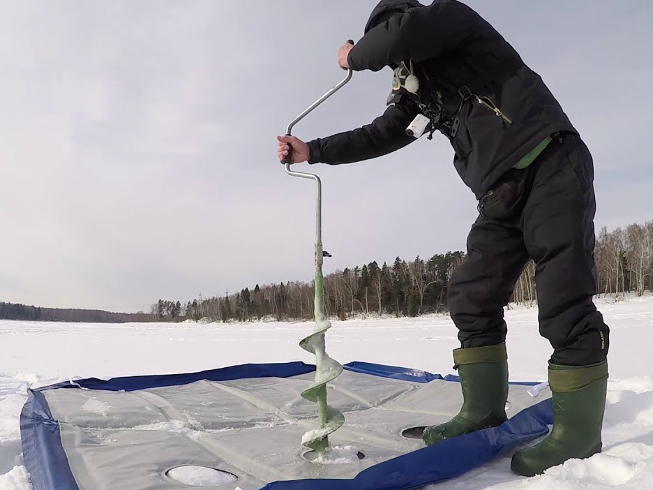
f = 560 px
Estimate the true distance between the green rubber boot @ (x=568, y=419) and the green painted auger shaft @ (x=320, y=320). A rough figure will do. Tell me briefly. It comes to 0.7 m.
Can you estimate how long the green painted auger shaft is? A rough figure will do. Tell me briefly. About 1.2 m.
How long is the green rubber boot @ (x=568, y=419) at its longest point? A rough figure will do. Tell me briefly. 0.4 m or so.
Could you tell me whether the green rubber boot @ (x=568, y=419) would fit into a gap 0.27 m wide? Yes.
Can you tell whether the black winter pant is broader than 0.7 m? No.
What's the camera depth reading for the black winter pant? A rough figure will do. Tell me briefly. Depth: 1.6 m.
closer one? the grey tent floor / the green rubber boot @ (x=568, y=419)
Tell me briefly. The closer one is the green rubber boot.
